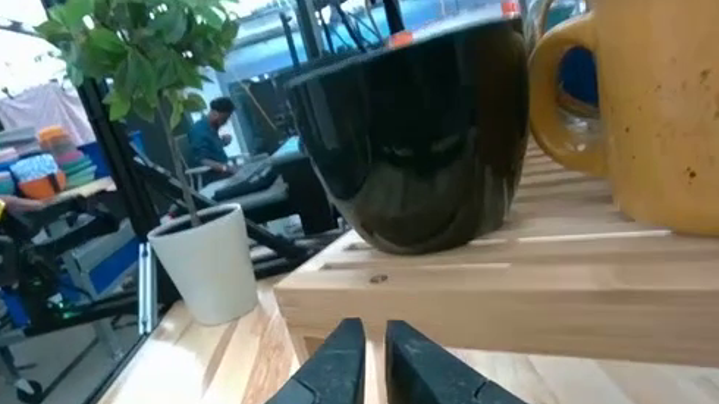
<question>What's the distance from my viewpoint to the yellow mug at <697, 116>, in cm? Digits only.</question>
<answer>15.5</answer>
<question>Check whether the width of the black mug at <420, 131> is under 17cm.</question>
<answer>Yes</answer>
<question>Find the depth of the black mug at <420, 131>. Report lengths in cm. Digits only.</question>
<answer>19.1</answer>
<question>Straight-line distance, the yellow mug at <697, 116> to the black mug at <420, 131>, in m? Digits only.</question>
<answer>0.092</answer>
